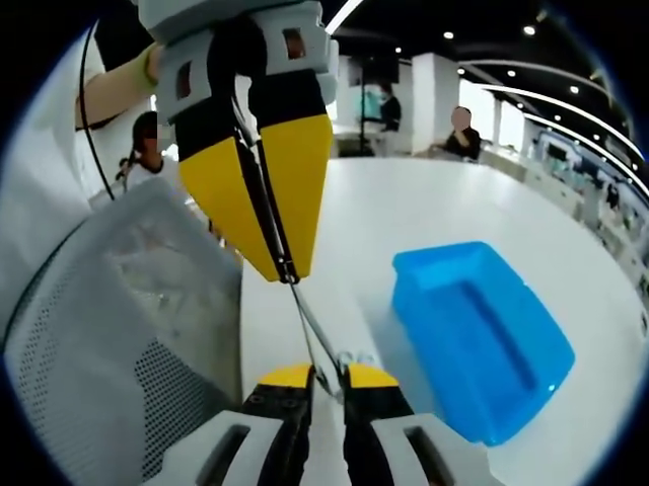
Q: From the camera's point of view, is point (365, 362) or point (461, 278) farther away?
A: Point (461, 278)
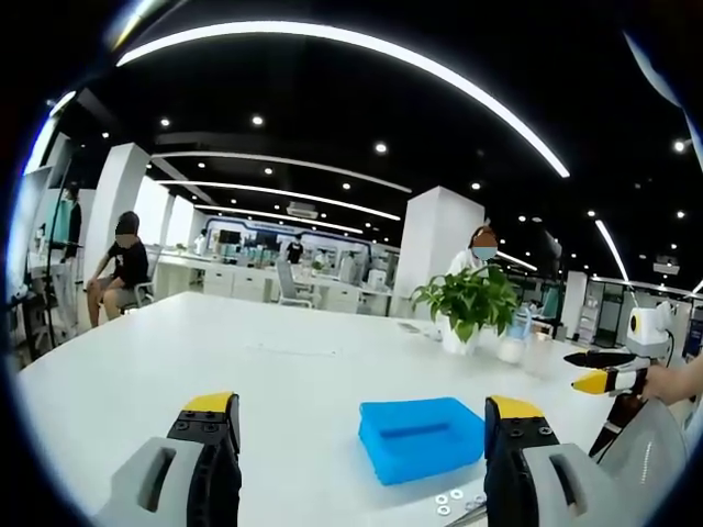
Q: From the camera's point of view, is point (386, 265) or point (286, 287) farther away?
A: Point (386, 265)
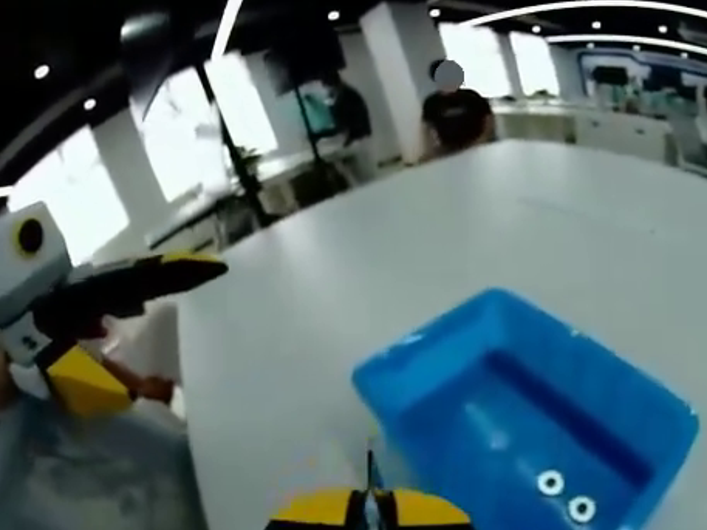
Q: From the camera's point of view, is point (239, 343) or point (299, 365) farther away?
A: Point (239, 343)
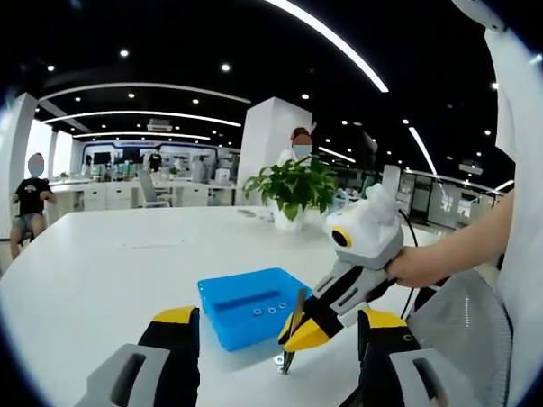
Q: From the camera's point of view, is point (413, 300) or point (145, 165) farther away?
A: Point (145, 165)
